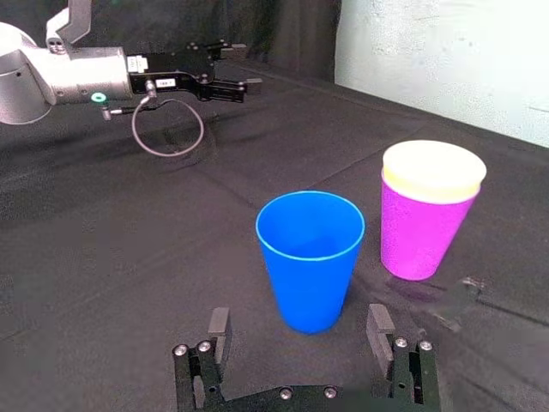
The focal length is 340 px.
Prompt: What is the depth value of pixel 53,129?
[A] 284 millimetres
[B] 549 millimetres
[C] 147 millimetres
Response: B

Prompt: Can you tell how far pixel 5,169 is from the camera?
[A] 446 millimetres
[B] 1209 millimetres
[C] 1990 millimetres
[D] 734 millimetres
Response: A

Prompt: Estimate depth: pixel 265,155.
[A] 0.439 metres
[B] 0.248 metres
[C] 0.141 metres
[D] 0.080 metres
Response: A

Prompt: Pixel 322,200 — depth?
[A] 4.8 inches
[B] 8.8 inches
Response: B

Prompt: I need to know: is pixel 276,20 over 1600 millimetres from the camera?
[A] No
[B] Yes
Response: A

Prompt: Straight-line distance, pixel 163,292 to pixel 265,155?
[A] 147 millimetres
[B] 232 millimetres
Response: B

